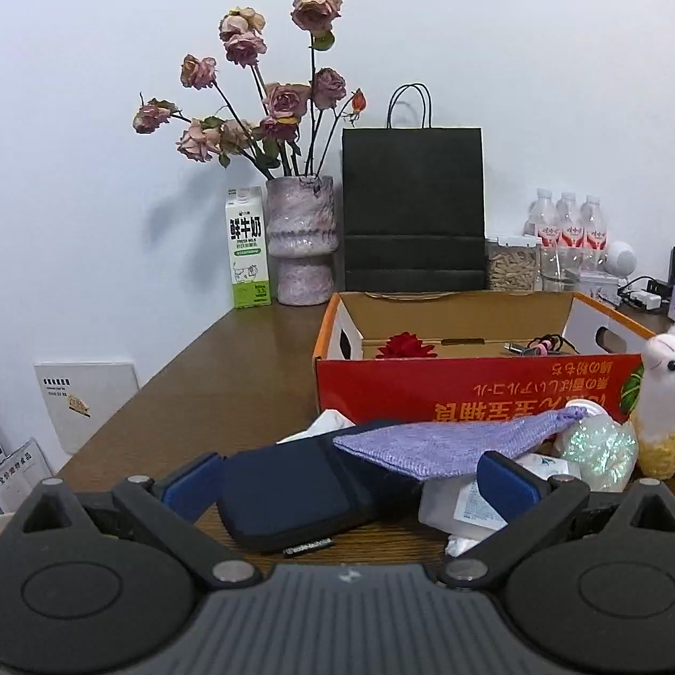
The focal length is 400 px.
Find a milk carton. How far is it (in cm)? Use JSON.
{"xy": [246, 251], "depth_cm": 73.1}
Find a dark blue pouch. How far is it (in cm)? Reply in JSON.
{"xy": [296, 493], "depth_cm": 22.0}
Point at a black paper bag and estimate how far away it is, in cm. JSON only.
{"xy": [413, 208], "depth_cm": 67.5}
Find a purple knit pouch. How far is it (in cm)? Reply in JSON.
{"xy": [440, 445], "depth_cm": 20.9}
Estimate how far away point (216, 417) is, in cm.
36.9
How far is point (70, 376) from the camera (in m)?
0.98
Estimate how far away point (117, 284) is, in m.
0.88
